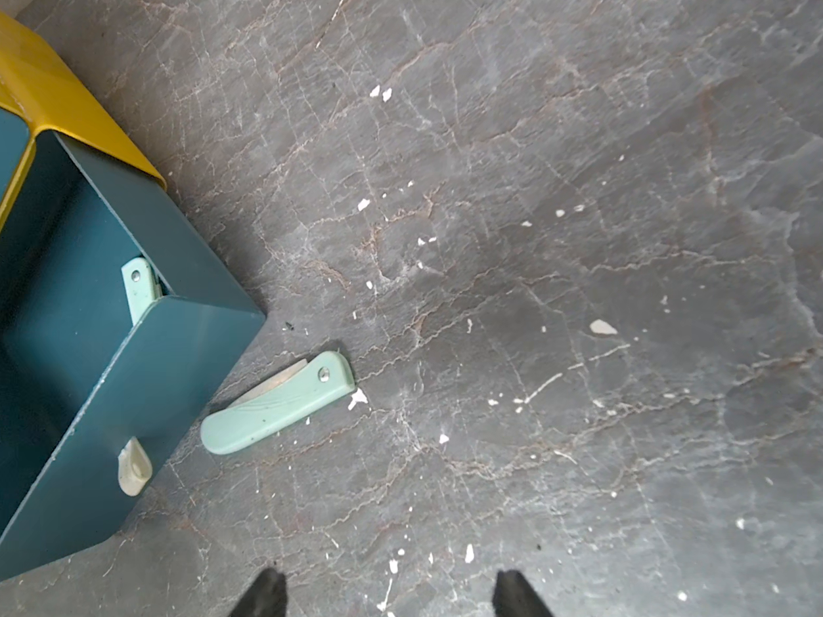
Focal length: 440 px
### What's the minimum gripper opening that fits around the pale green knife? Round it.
Approx. 3 cm.

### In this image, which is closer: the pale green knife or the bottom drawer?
The pale green knife.

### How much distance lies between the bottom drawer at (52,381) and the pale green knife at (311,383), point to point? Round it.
Approx. 22 cm.

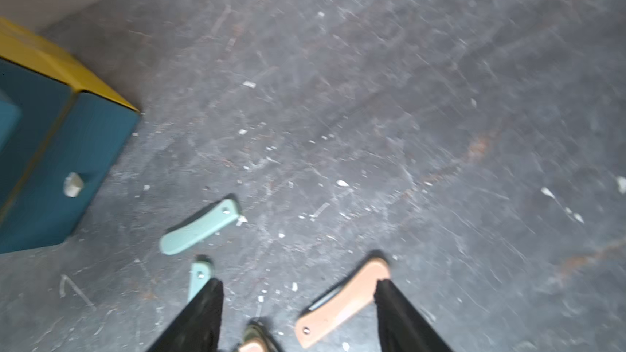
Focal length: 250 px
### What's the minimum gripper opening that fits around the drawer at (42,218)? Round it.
Approx. 7 cm.

